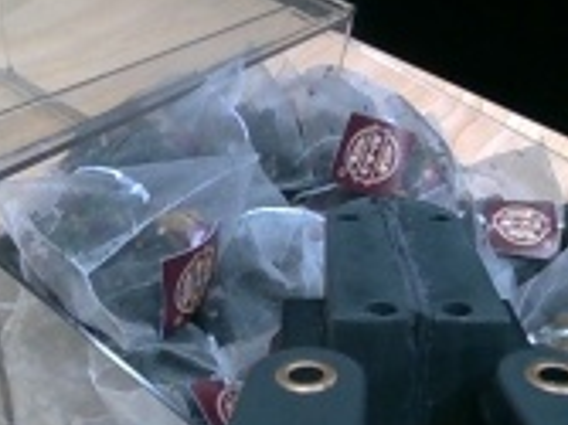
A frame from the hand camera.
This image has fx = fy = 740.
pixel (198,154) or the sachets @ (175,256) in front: the sachets @ (175,256)
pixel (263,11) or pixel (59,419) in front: pixel (59,419)
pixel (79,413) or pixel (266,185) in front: pixel (79,413)
